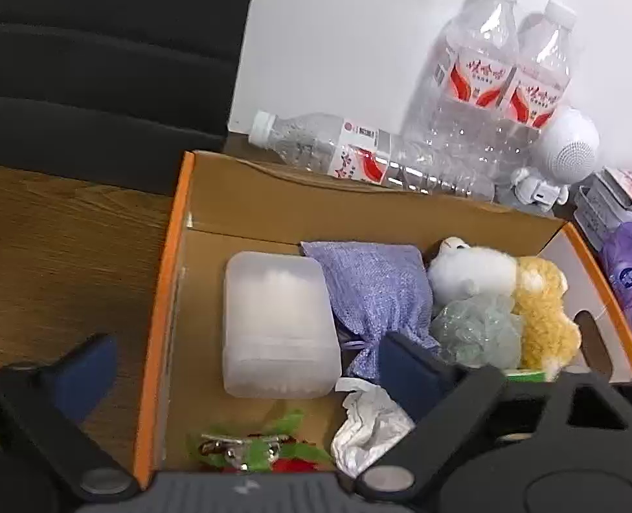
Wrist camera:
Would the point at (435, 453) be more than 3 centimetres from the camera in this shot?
yes
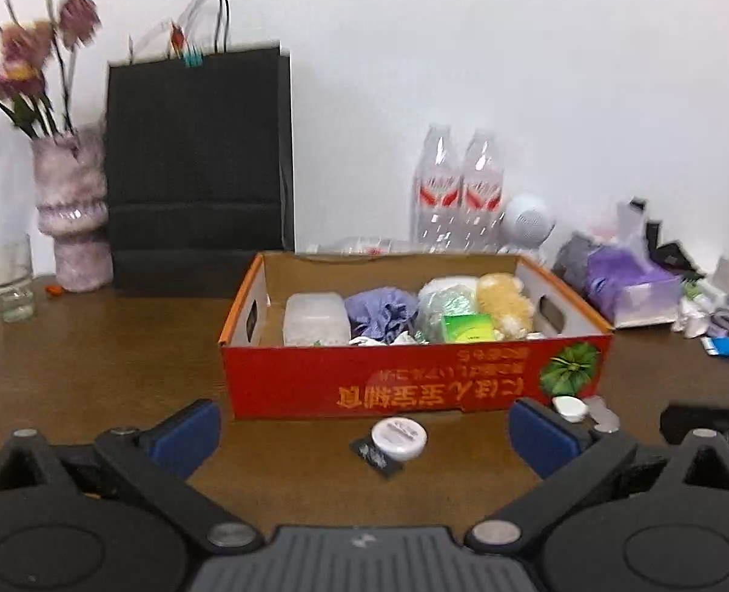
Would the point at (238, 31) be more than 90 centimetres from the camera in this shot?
no
